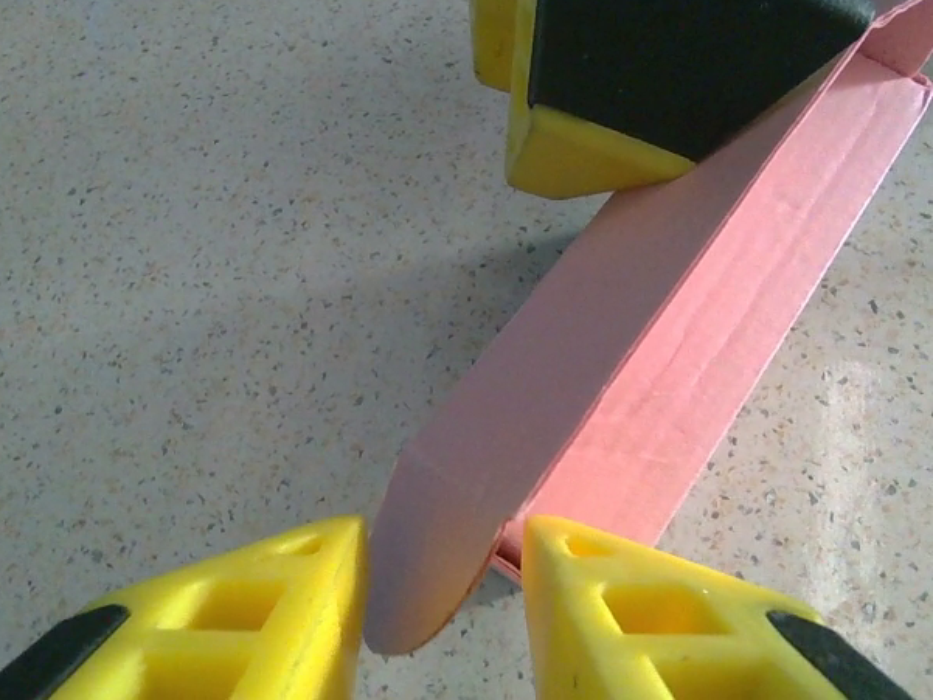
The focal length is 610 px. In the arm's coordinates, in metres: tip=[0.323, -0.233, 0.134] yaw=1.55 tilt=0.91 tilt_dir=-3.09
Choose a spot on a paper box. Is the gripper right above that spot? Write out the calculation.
Paper box: at (671, 343)
Where the gripper would land: (482, 581)
Offset right in the picture ≈ 0.049 m
Offset up in the picture ≈ 0.046 m
Picture right, in the arm's axes = (cos(yaw), sin(yaw)) = (cos(1.55), sin(1.55)) = (0.021, 1.000)
Picture up, in the arm's axes = (-sin(yaw), cos(yaw)) = (-1.000, 0.021)
Move = offset right · picture right + offset up · picture up = 0.049 · (0.021, 1.000) + 0.046 · (-1.000, 0.021) = (-0.045, 0.050) m
Target = tip + move = (0.323, -0.233) + (-0.045, 0.050) = (0.278, -0.183) m
Length of the move = √((-0.045)² + 0.050²) = 0.067 m
Lined up (within 0.02 m)? 0.067 ≥ 0.02, so no
